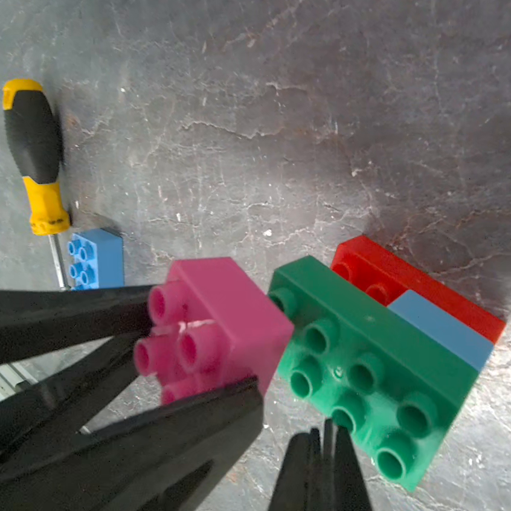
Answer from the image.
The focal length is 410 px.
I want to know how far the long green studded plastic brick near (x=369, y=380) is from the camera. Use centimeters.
That's 11.3 centimeters.
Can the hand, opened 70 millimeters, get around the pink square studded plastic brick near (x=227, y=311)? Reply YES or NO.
YES
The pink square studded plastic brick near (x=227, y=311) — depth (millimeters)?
It's about 102 millimeters away.
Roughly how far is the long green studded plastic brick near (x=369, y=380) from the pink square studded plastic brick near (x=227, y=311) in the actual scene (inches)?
Around 1.7 inches, point to point.
